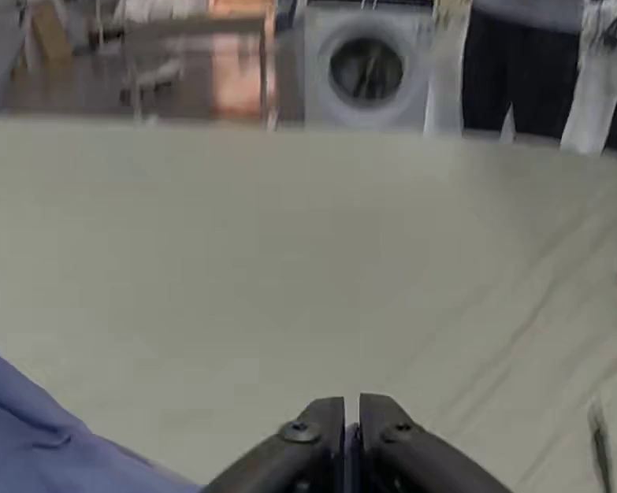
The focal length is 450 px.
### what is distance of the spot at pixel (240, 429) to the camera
Approximately 40.0cm.

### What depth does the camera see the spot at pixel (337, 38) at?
Approximately 189.0cm.

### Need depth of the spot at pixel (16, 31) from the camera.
Approximately 149.4cm.

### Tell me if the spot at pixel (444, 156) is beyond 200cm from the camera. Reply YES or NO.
NO.

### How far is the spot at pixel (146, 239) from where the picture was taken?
Approximately 65.8cm.

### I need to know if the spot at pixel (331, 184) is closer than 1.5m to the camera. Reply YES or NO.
YES.

